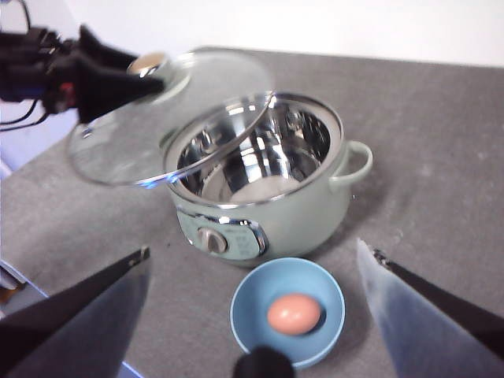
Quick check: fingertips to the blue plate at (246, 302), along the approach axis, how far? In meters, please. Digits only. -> 0.213
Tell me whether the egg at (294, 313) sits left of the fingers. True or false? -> False
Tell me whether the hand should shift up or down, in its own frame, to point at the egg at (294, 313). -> down
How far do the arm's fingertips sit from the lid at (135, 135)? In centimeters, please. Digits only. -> 35.3
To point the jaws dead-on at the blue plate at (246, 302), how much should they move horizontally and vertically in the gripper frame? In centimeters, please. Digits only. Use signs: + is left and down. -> [1.3, 19.4]
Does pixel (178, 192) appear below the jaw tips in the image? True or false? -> False
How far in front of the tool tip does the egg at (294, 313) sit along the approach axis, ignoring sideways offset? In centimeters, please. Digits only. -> 19.2
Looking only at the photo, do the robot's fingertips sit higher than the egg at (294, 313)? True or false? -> True
